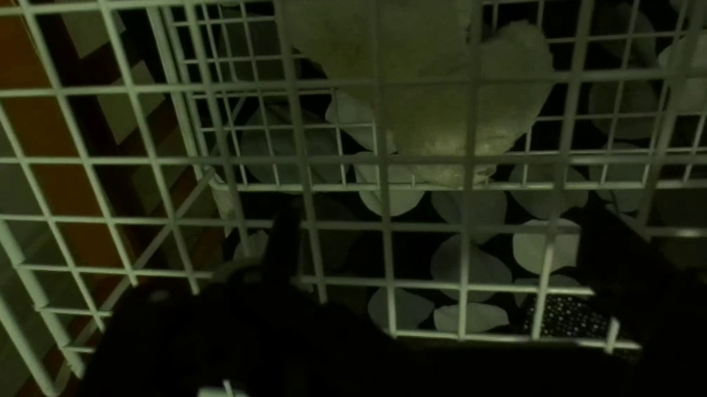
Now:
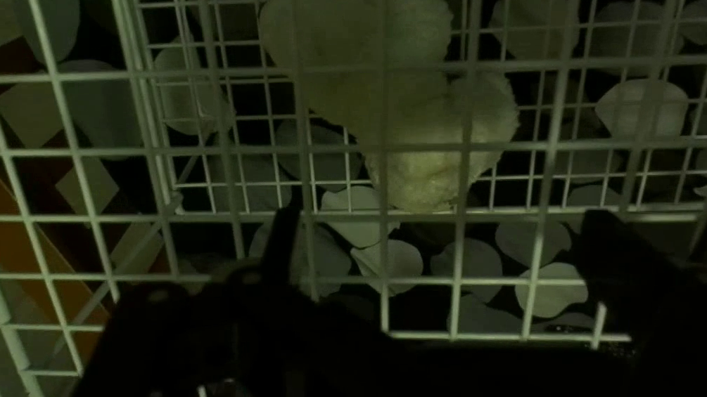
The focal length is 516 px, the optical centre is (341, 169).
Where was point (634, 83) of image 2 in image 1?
out of view
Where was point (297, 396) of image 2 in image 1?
on the gripper
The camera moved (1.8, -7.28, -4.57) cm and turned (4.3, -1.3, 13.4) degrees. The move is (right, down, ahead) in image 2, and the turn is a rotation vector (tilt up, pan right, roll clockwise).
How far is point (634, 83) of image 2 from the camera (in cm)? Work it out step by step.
Same point in image 1: out of view, so can't triangulate
Depth by eye ≈ 50.4 cm
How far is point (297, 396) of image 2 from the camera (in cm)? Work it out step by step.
Same point in image 1: it moves with the camera, so can't triangulate
Depth by eye ≈ 9.9 cm
